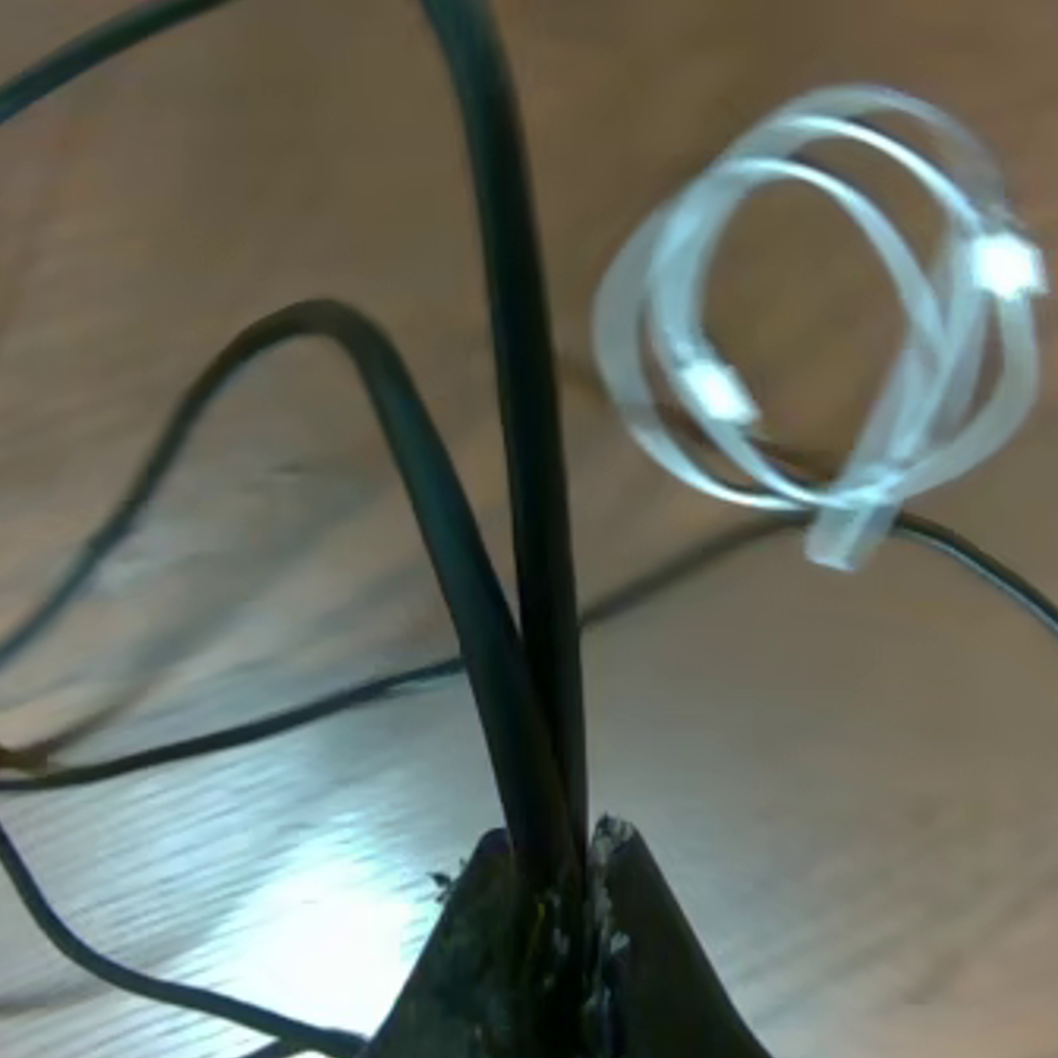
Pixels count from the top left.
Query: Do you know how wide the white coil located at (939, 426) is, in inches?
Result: 4.8 inches
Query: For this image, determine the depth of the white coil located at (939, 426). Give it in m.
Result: 0.294 meters
